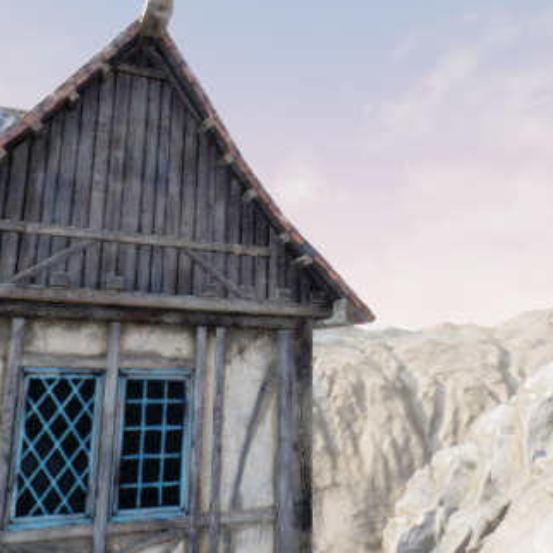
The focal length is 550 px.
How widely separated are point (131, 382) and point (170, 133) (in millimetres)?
2556

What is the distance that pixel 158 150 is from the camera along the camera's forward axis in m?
5.57

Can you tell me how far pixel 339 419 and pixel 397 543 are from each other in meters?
12.1

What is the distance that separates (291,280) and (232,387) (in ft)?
4.18

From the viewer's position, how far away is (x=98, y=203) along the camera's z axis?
17.2 ft

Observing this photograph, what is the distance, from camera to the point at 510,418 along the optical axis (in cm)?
3315

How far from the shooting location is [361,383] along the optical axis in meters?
45.0

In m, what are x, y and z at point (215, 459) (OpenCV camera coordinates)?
(-0.61, 1.77, 5.48)

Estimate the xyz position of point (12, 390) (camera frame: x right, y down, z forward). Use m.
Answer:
(-2.33, 0.99, 4.84)

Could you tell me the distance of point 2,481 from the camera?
4712 millimetres

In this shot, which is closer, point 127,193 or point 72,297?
point 72,297

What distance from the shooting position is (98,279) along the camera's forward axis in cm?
514

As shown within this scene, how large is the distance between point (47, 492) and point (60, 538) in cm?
40

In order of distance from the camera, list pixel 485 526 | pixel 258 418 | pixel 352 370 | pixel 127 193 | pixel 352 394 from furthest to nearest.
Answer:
pixel 352 370 → pixel 352 394 → pixel 485 526 → pixel 258 418 → pixel 127 193

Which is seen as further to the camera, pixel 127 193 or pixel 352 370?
pixel 352 370

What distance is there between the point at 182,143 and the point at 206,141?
270 millimetres

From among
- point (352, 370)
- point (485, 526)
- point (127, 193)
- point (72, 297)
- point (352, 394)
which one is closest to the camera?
point (72, 297)

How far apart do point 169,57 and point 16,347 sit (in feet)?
10.6

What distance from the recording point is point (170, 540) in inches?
207

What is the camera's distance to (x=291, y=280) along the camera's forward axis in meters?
5.97

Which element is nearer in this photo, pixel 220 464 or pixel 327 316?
pixel 220 464

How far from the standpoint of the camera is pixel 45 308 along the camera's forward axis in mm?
5024

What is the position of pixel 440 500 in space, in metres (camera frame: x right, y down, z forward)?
(8.63, 11.80, 30.39)
